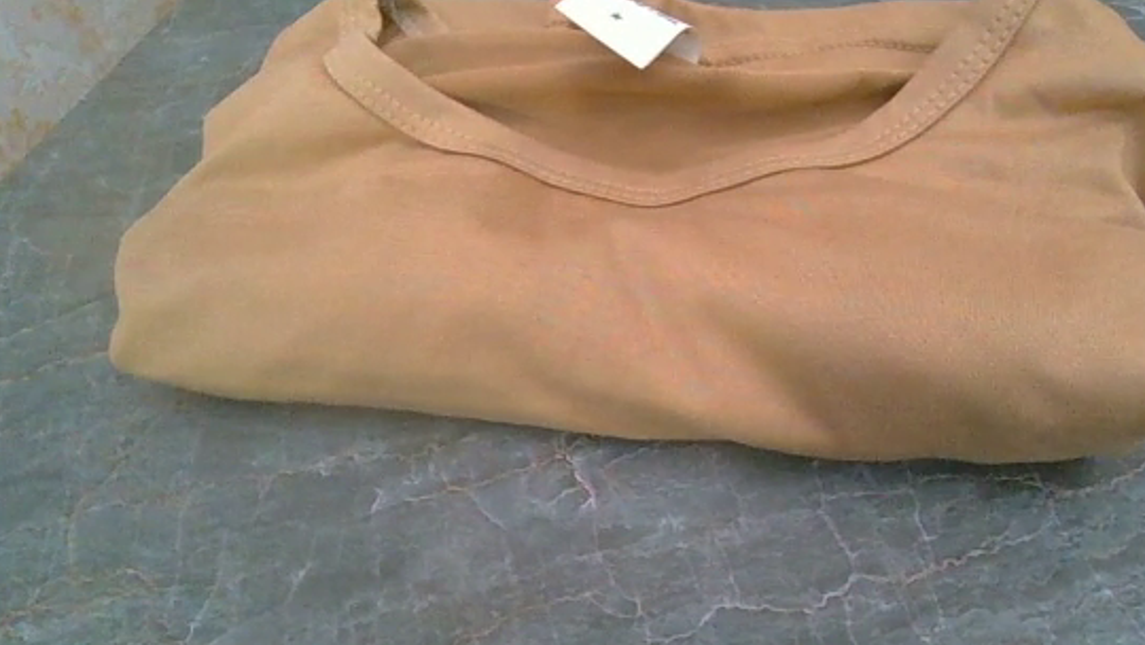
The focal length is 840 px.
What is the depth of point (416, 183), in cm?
19.8
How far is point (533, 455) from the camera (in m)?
0.19
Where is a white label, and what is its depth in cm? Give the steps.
Position in the image: (637, 30)
Endpoints: (563, 0), (696, 61)
Size in the image = √((696 - 563)² + (61 - 0)²) = 146 px
Real size ≈ 3.6 cm
Distance from the camera = focal length × real size / size in the image = 840 × 3.6 / 146 = 20.7 cm
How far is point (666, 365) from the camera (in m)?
0.17
